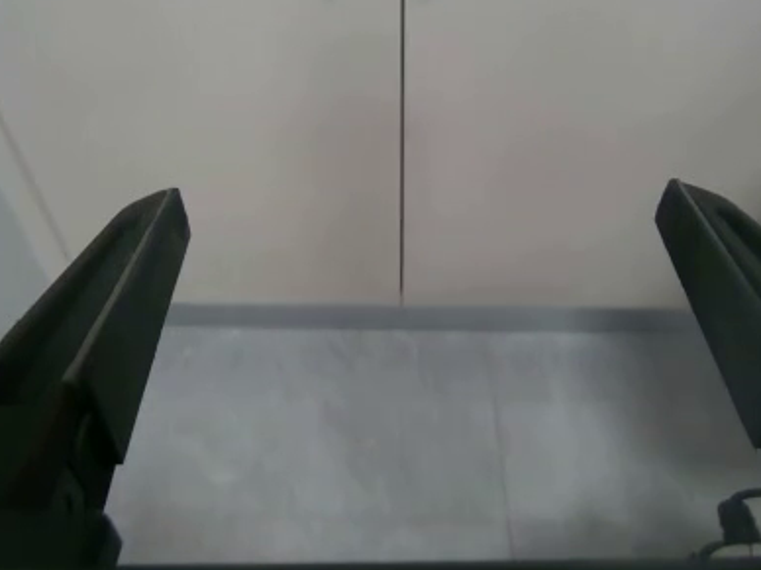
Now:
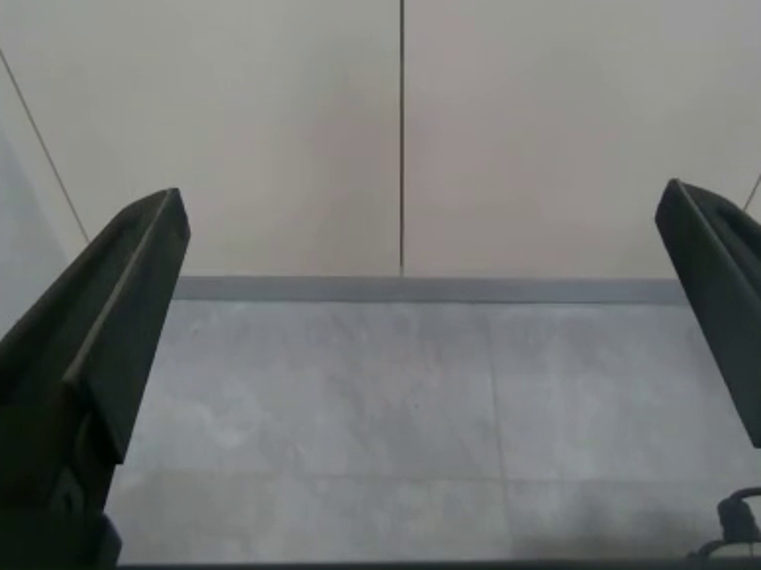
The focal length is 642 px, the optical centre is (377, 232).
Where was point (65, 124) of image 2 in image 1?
[48, 150]
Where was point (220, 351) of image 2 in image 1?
[212, 380]
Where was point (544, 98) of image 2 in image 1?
[552, 125]
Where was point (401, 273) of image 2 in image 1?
[400, 298]
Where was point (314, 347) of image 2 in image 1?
[310, 376]
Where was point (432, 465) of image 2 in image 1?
[432, 503]
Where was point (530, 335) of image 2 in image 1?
[534, 364]
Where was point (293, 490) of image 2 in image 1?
[287, 531]
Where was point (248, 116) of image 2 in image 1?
[240, 142]
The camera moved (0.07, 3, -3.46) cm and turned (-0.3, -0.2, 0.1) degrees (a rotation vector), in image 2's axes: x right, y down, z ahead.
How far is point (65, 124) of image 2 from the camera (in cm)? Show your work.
Match in image 1: (48, 150)
Lens distortion: small
With the camera's turn undone = (48, 150) rotated by (0.3, 0.2, -0.1) degrees = (50, 147)
Shift in y = 147 - 124 = 23 px
Pixels from centre = 147 - 232 = -85 px
Depth = (focal length · move down - pixels from centre · move ahead) / shift = (642 · 3 - (-85) · (-3.46)) / 23 = (1926 - 294.1) / 23 = 1631.9 / 23 = 71.0 cm
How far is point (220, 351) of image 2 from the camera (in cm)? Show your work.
Match in image 1: (212, 380)
Lens distortion: small
With the camera's turn undone = (212, 380) rotated by (0.3, 0.2, -0.1) degrees = (215, 377)
Shift in y = 377 - 351 = 26 px
Pixels from centre = 377 - 232 = 145 px
Depth = (focal length · move down - pixels from centre · move ahead) / shift = (642 · 3 - 145 · (-3.46)) / 26 = (1926 - (-501.7)) / 26 = 2427.7 / 26 = 93.4 cm
